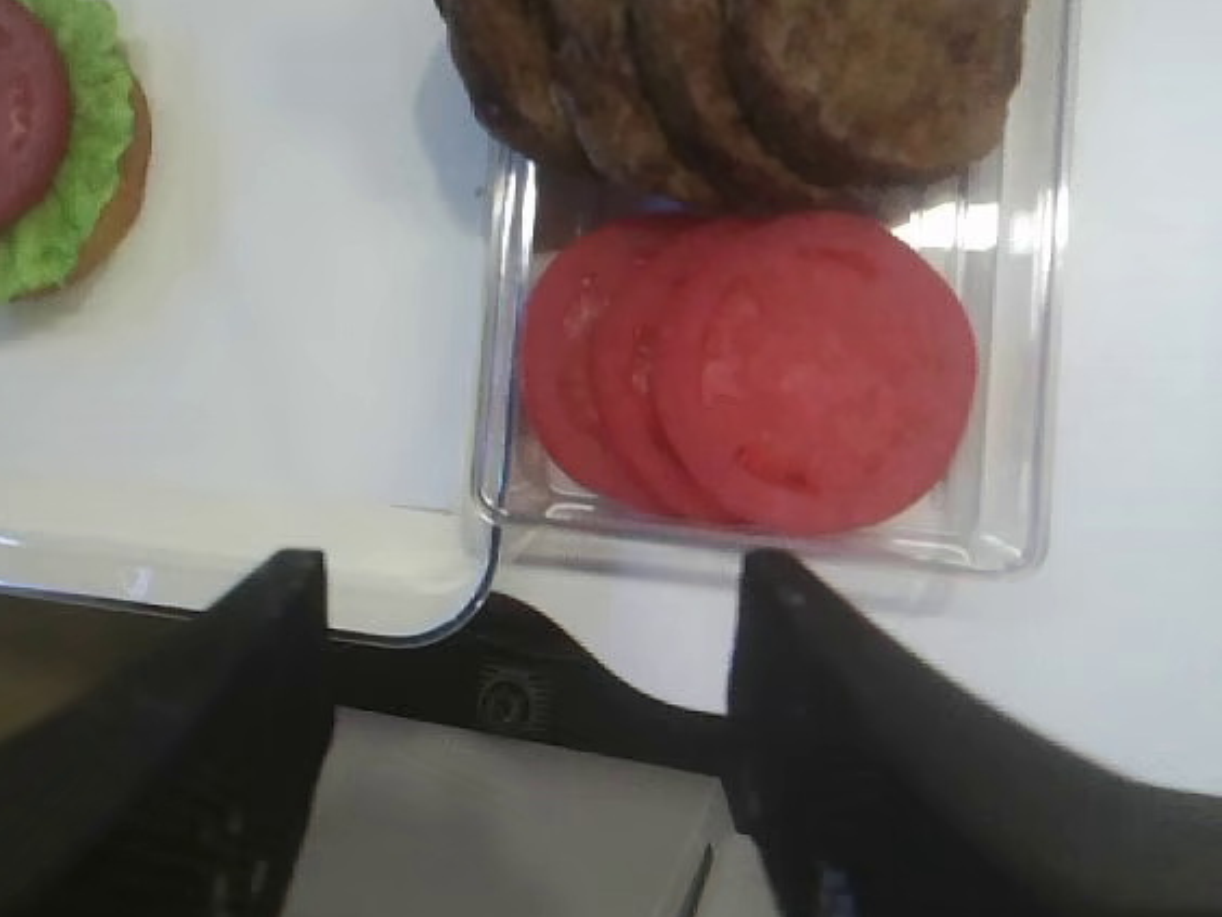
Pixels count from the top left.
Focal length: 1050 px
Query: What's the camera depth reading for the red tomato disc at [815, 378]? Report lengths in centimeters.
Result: It's roughly 26.5 cm from the lens.
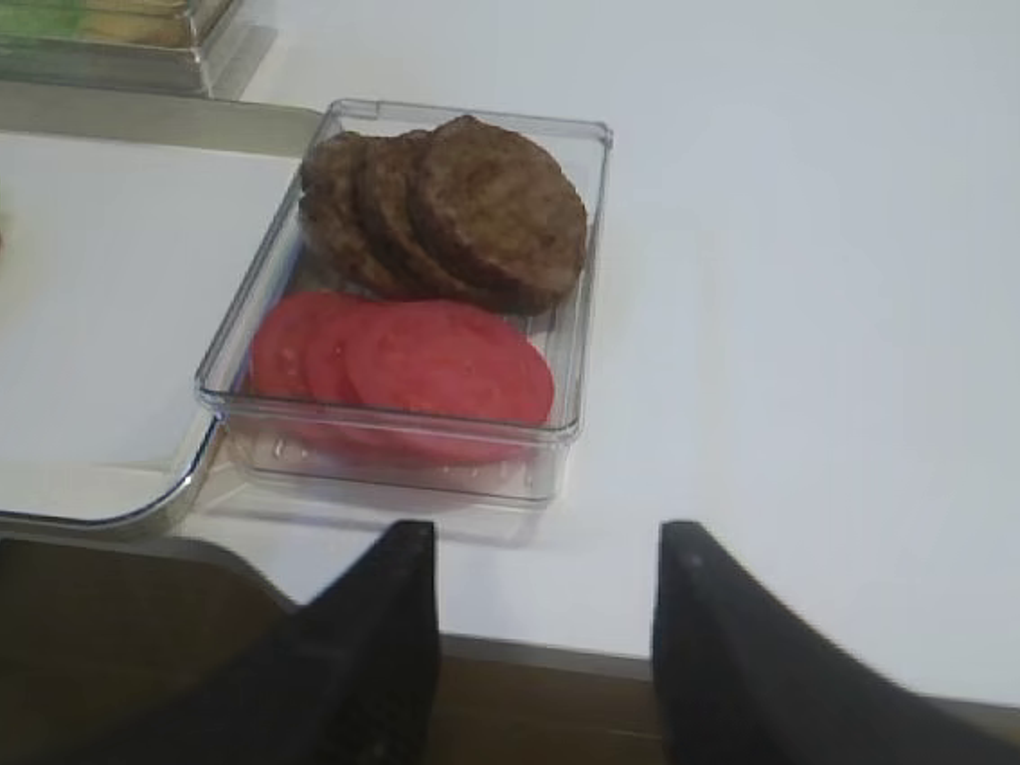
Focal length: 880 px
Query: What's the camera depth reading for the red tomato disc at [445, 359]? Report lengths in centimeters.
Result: It's roughly 33.4 cm from the lens.
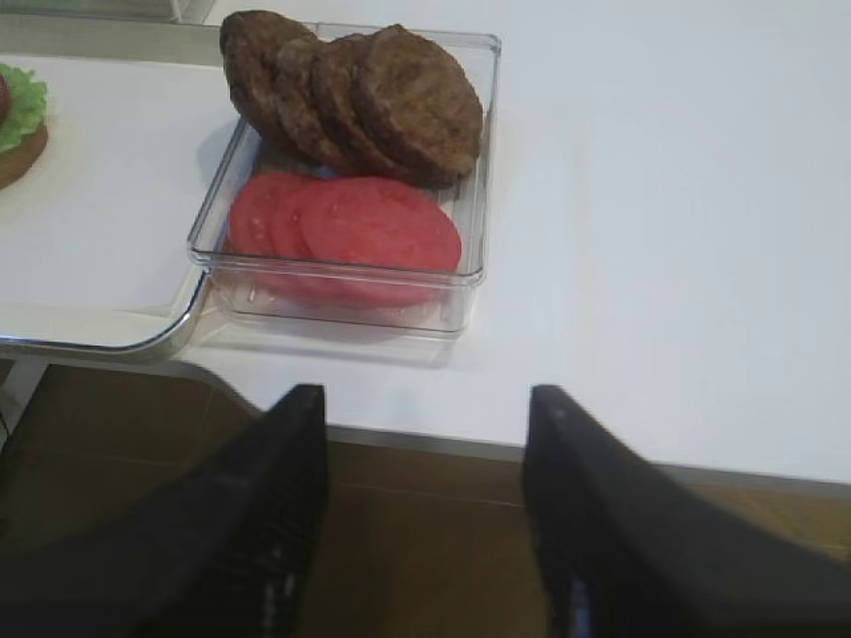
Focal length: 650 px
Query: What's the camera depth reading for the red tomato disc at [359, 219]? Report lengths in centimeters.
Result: It's roughly 31.8 cm from the lens.
